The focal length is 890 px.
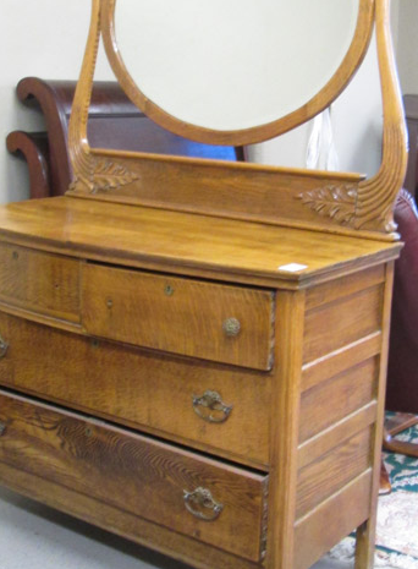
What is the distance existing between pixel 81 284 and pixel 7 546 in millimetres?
780

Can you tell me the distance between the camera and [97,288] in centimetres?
204

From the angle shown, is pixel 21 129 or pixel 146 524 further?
pixel 21 129

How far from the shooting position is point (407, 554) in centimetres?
234

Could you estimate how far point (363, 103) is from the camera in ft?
14.1

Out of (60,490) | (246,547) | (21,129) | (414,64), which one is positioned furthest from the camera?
(414,64)

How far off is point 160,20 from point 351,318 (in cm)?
101

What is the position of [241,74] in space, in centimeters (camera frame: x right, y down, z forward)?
(8, -54, 229)

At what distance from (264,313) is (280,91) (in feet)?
2.27

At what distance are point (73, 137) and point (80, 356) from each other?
0.71 meters

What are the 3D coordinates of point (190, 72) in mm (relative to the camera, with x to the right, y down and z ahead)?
(-51, -567, 2379)

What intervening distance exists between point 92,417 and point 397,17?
428 centimetres

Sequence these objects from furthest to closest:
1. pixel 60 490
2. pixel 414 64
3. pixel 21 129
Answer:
1. pixel 414 64
2. pixel 21 129
3. pixel 60 490

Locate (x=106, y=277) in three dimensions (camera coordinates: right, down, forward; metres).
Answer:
(-0.23, -0.02, 2.01)

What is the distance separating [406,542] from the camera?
241 cm

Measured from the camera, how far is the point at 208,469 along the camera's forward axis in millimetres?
1940

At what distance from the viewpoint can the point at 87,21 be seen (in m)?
3.37

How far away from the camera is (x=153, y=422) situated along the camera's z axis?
203 centimetres

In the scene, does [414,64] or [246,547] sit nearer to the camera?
[246,547]

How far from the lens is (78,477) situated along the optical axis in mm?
2206

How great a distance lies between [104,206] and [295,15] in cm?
72

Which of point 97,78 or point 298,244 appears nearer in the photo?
point 298,244

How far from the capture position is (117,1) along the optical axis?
8.13 feet
